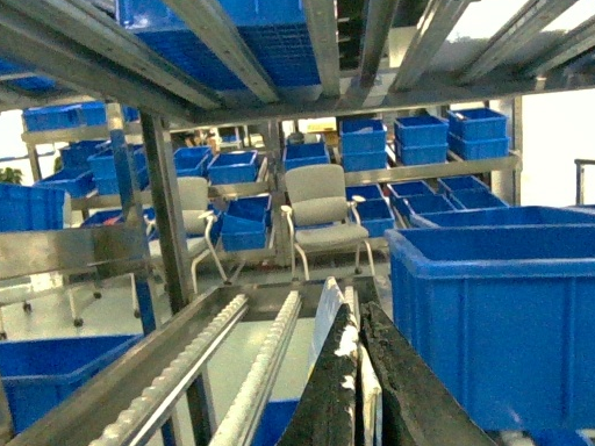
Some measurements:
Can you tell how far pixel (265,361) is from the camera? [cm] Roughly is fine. 77 cm
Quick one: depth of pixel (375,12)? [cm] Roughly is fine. 67 cm
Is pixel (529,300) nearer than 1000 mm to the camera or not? yes
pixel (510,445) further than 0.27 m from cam yes
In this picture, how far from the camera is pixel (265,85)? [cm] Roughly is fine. 97 cm
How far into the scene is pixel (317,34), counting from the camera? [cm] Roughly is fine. 66 cm
